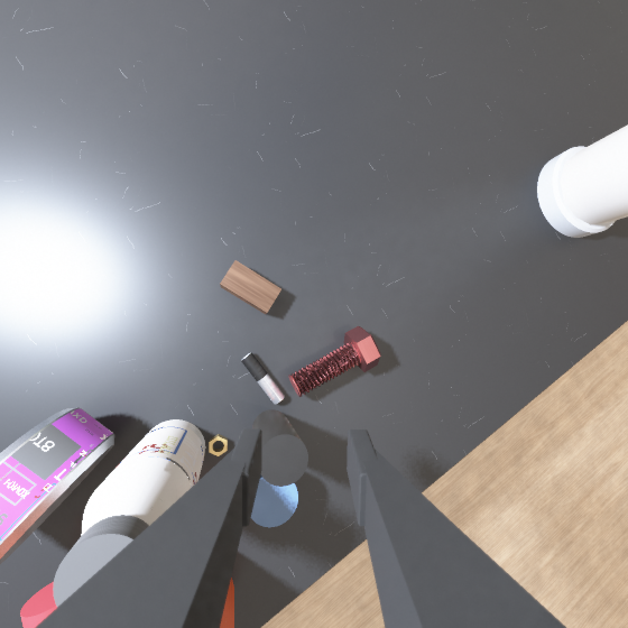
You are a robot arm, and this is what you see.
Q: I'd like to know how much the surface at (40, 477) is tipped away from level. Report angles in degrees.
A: 36
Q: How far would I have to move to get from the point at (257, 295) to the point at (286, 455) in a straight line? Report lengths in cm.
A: 12
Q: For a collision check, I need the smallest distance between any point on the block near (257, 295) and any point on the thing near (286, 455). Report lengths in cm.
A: 8
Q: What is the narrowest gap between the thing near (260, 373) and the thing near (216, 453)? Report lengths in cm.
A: 4
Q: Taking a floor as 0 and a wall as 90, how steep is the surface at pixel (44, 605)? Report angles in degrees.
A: 90
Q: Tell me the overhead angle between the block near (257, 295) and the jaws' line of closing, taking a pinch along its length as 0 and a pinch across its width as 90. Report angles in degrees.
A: 30
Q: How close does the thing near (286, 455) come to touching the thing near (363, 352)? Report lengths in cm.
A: 2
